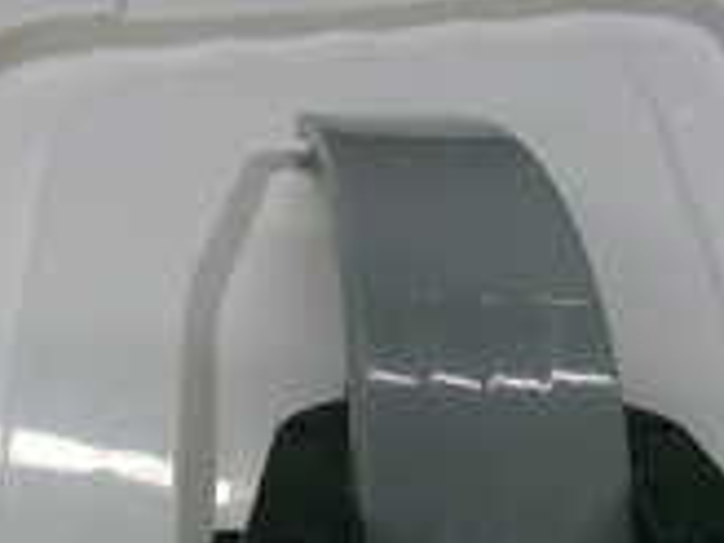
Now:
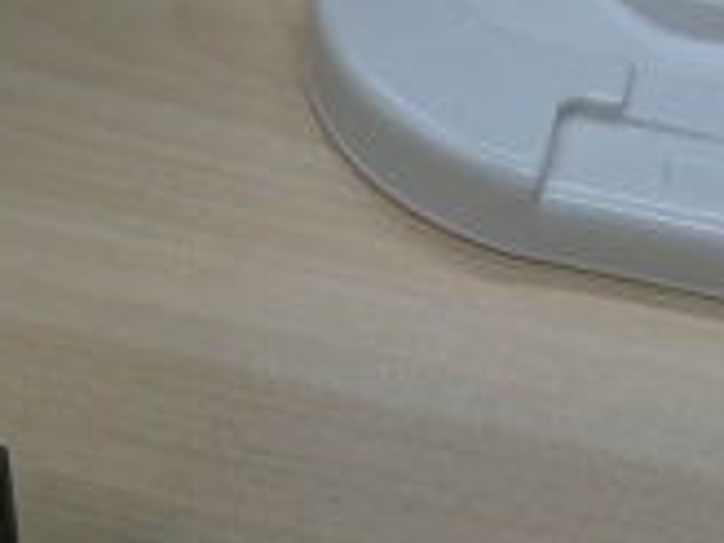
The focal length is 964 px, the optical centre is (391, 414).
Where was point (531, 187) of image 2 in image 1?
out of view
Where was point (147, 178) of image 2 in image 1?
out of view
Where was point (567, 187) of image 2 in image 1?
out of view
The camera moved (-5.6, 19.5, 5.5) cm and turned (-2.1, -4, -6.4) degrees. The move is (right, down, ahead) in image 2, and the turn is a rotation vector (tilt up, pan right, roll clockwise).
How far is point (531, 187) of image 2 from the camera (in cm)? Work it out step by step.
Same point in image 1: out of view, so can't triangulate
Depth ≈ 11.2 cm
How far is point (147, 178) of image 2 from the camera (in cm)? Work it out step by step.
Same point in image 1: out of view, so can't triangulate
Depth ≈ 12.8 cm
